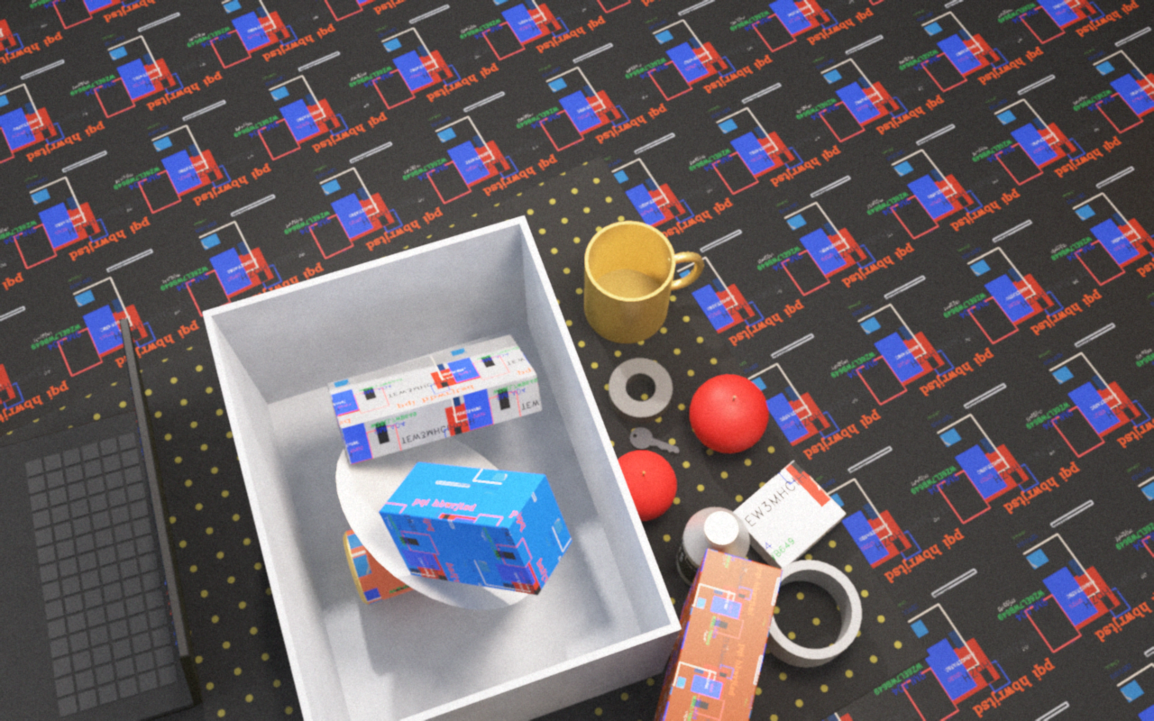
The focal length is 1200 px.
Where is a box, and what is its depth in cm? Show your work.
Pixel: (434, 397)
Edge pixels: (337, 424), (533, 371)
Apparent size = √((533 − 337)² + (424 − 371)²) = 203 px
Real size ≈ 18.1 cm
Distance = focal length × real size ÷ apparent size = 1200 × 18.1 ÷ 203 = 107.0 cm
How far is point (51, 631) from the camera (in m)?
1.155
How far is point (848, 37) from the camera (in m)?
2.581
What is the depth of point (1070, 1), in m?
2.622
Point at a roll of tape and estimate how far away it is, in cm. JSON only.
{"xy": [844, 602], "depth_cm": 115.7}
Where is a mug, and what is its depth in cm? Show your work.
Pixel: (631, 274)
Edge pixels: (592, 327), (663, 234)
Apparent size = √((663 − 592)² + (327 − 234)²) = 117 px
Real size ≈ 12.4 cm
Distance = focal length × real size ÷ apparent size = 1200 × 12.4 ÷ 117 = 127.2 cm
